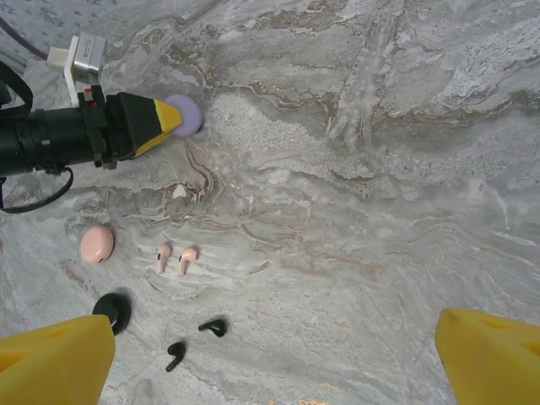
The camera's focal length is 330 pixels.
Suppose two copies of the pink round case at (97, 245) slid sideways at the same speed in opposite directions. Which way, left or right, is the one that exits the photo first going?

Left.

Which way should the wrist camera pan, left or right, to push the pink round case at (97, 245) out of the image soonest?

Right.

